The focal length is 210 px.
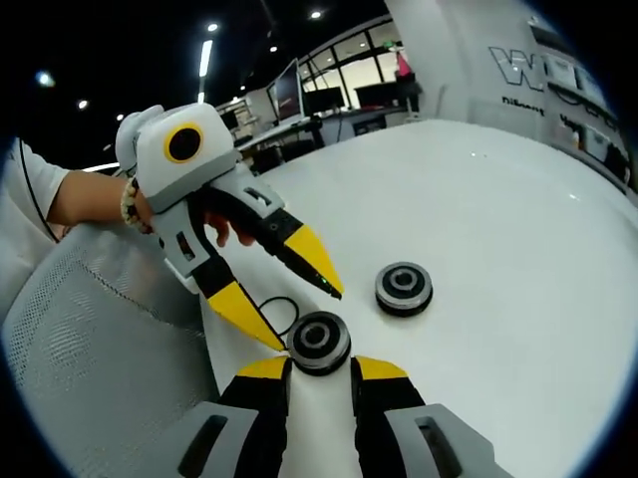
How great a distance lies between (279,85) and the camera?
0.681m

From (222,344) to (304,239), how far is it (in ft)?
0.400

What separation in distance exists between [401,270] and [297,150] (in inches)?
99.15

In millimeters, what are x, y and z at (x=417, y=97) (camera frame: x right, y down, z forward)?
(1033, -1692, 1625)

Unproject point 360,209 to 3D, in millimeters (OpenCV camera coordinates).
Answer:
(51, -58, 269)

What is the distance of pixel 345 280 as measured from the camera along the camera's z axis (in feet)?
0.602

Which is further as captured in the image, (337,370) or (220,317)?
(220,317)

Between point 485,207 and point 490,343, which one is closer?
point 490,343

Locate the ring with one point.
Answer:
(346, 334)

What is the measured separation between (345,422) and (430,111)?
2.410m

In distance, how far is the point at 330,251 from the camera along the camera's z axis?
0.720 ft

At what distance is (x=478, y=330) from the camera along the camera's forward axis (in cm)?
11.0

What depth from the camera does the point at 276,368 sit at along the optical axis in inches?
3.56

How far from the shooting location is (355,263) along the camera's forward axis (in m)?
0.196

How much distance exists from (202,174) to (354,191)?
9.31 inches

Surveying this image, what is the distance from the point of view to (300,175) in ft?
1.489

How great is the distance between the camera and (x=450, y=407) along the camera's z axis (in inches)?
3.18

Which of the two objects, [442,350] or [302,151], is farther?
[302,151]
